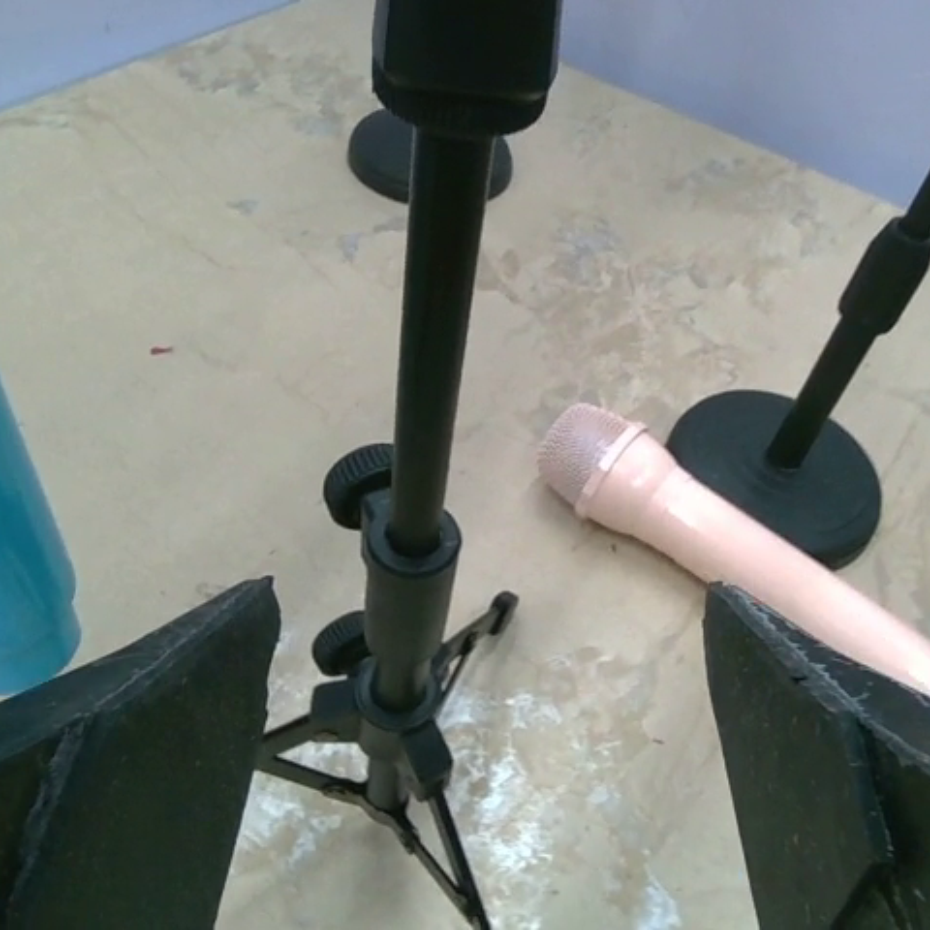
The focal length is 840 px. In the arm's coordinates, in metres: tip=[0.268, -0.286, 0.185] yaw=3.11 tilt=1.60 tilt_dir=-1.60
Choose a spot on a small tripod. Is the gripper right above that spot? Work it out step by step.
Small tripod: at (462, 53)
Spot straight below the gripper: (454, 831)
Offset right in the image ~ -0.011 m
Offset up in the image ~ 0.009 m
Image right, in the arm's axes = (cos(yaw), sin(yaw)) = (cos(3.11), sin(3.11)) = (-1.000, 0.032)
Image up, in the arm's axes = (-sin(yaw), cos(yaw)) = (-0.032, -1.000)
Move = offset right * image right + offset up * image up = -0.011 * (-1.000, 0.032) + 0.009 * (-0.032, -1.000) = (0.011, -0.009) m
New position = tip + move = (0.268, -0.286) + (0.011, -0.009) = (0.279, -0.295) m
Distance to move = sqrt(0.011**2 + (-0.009)**2) = 0.014 m
Lined up (within 0.02 m)? 0.014 < 0.02, so yes
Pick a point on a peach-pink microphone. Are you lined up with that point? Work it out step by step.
Peach-pink microphone: at (609, 469)
Spot straight below the gripper: (454, 831)
Offset right in the image ~ 0.056 m
Offset up in the image ~ 0.161 m
Image right, in the arm's axes = (cos(yaw), sin(yaw)) = (cos(3.11), sin(3.11)) = (-1.000, 0.032)
Image up, in the arm's axes = (-sin(yaw), cos(yaw)) = (-0.032, -1.000)
Move = offset right * image right + offset up * image up = 0.056 * (-1.000, 0.032) + 0.161 * (-0.032, -1.000) = (-0.061, -0.159) m
New position = tip + move = (0.268, -0.286) + (-0.061, -0.159) = (0.207, -0.445) m
Distance to move = sqrt((-0.061)**2 + (-0.159)**2) = 0.170 m
Lined up (within 0.02 m)? 0.170 >= 0.02, so no
